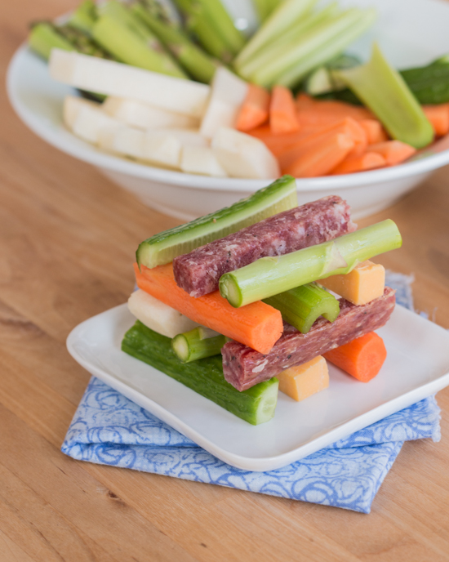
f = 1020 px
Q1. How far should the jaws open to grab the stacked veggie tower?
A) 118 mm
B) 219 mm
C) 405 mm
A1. A

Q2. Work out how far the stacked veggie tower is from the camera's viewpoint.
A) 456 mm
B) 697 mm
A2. A

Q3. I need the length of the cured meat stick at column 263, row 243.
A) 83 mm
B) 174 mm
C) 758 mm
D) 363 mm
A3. A

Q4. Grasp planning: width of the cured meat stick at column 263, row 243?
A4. 15 mm

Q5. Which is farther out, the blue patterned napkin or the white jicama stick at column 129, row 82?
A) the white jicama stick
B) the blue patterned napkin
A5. A

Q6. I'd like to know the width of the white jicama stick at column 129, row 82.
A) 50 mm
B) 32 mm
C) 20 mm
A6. C

